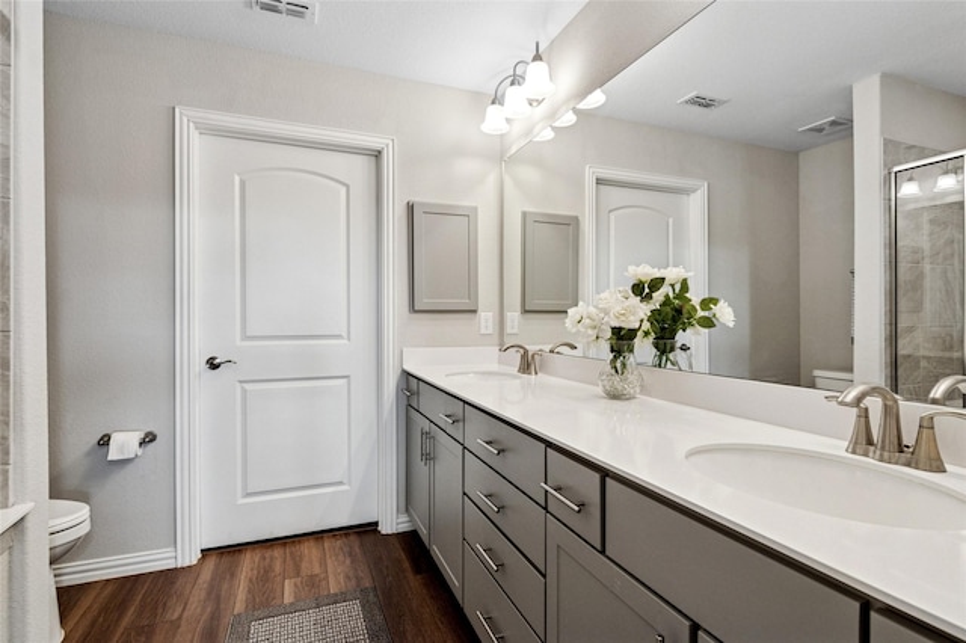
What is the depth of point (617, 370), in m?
1.593
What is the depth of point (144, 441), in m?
2.064
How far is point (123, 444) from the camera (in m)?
1.997
